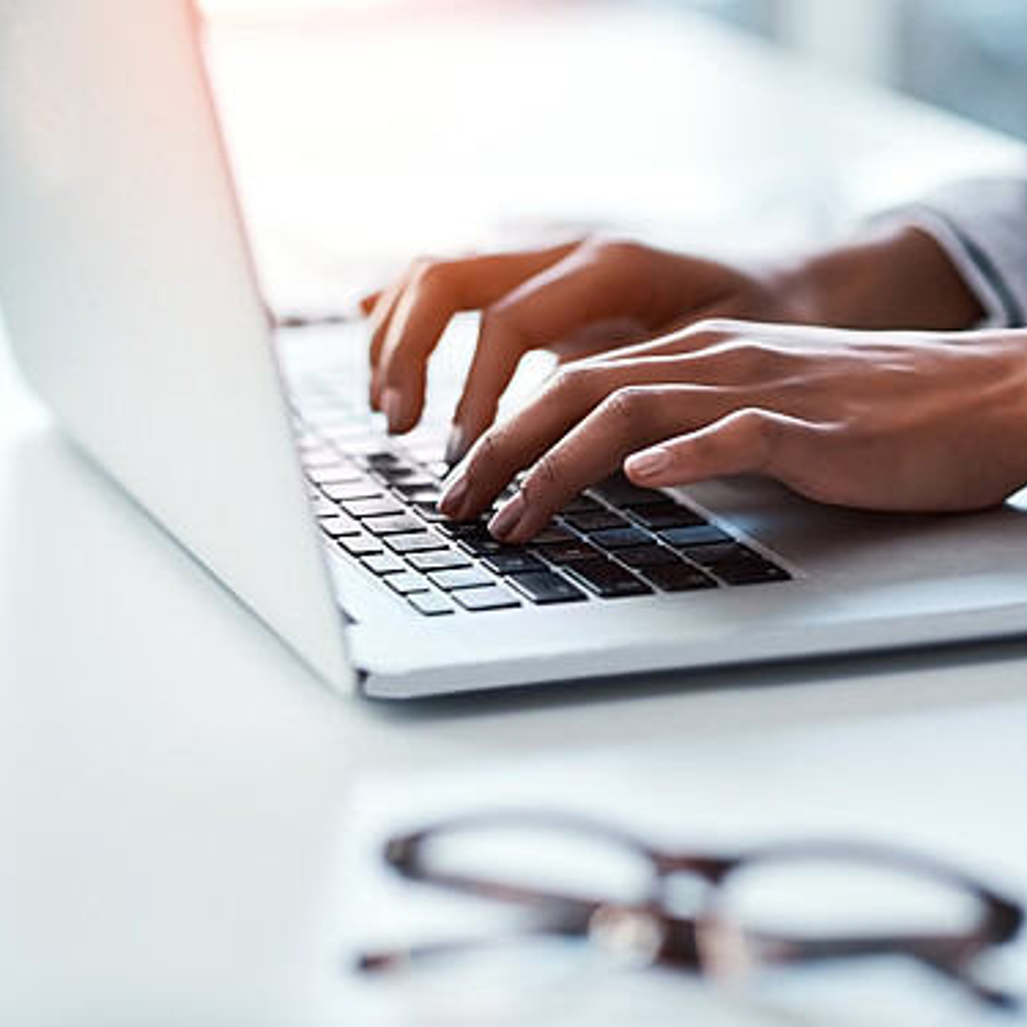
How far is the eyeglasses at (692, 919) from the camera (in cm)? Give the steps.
Opposite edges: (395, 874), (1026, 911)
Physical size ≈ 15.4 cm
Size in pixels = √((1026 − 395)² + (911 − 874)²) = 632 px
Focal length ≈ 2350 px
Distance = focal length × physical size / size in pixels = 2350 × 15.4 / 632 = 57.3 cm
